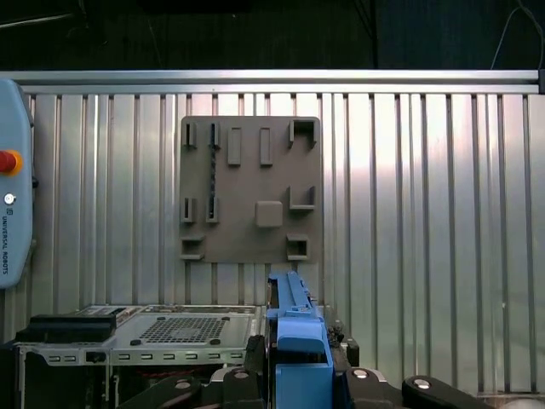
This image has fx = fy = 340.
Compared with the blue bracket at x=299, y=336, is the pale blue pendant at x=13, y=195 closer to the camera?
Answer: No
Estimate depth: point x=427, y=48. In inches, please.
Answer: 53.4
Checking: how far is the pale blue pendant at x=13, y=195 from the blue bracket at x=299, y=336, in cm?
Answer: 50.2
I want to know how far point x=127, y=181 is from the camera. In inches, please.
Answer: 19.8
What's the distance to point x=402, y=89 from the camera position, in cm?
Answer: 51.4
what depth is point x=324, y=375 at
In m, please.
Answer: 0.121
